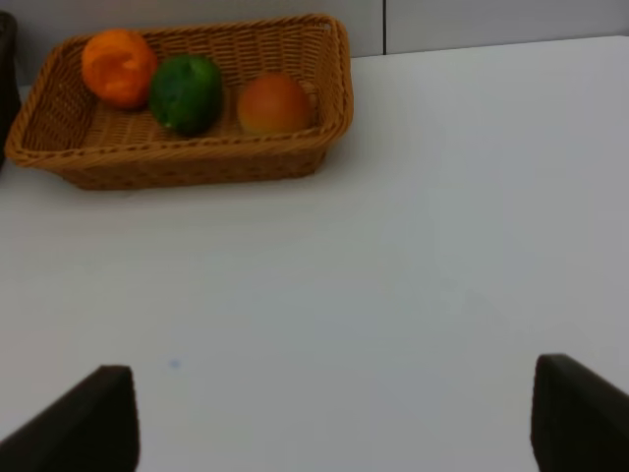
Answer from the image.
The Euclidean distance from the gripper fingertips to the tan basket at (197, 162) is 40.1 cm.
